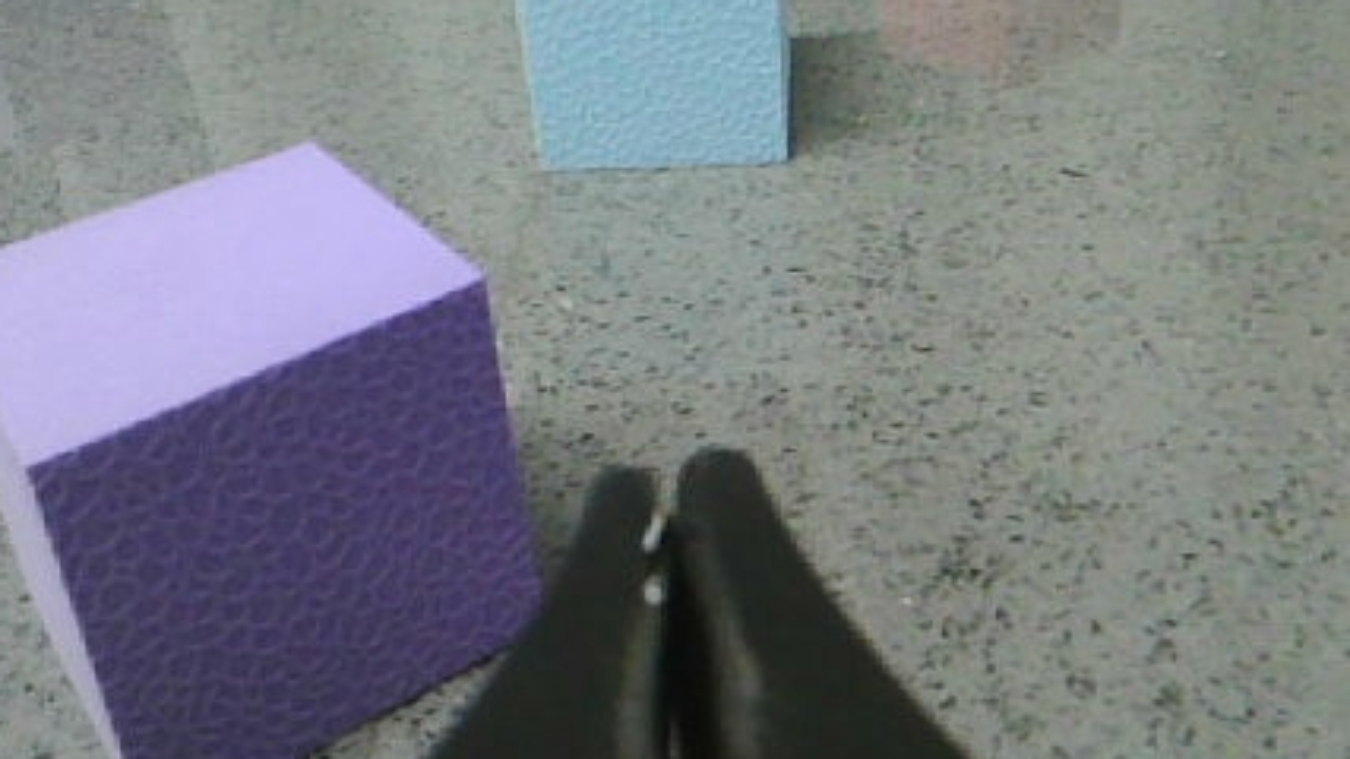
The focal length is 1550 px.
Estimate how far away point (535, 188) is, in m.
0.371
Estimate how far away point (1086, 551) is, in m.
0.239
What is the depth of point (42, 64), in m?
0.475
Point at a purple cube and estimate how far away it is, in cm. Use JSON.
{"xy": [245, 472], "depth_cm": 19.5}
